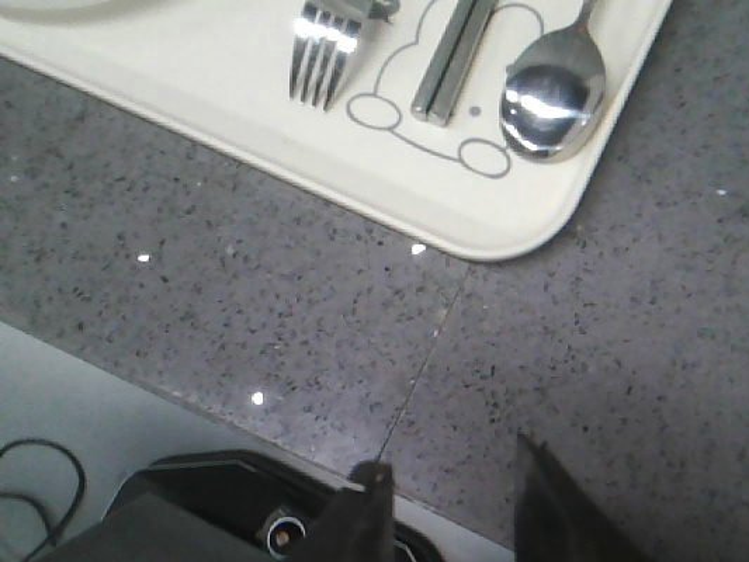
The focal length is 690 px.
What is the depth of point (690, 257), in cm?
25.0
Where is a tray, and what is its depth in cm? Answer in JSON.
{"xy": [198, 66], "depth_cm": 27.6}
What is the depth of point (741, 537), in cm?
22.8
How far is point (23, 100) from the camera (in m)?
0.278
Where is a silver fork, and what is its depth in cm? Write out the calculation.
Location: (329, 24)
Edges: (295, 35), (349, 56)
Size in the image = √((349 − 295)² + (56 − 35)²) = 58 px
Actual size ≈ 2.3 cm
Depth = focal length × actual size / size in the image = 690 × 2.3 / 58 = 27.4 cm
